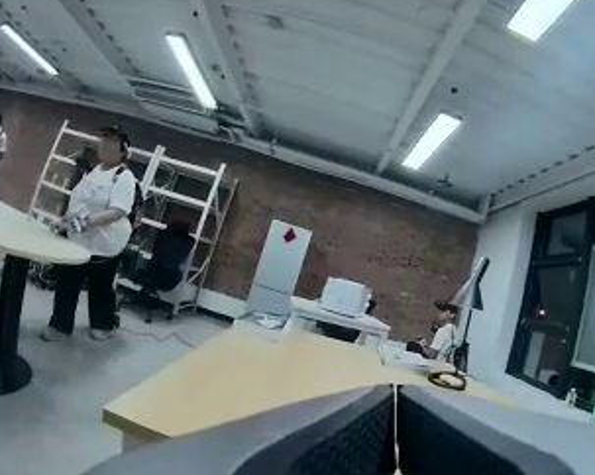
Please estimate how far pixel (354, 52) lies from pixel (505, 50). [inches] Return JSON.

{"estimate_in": 50.4}

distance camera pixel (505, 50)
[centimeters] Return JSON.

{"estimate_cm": 156.3}

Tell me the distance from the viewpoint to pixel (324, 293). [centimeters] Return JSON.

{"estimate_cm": 237.6}

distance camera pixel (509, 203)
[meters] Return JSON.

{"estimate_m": 3.388}

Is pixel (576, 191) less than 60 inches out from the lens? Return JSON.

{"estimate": false}

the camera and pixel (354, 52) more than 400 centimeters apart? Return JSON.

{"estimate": false}

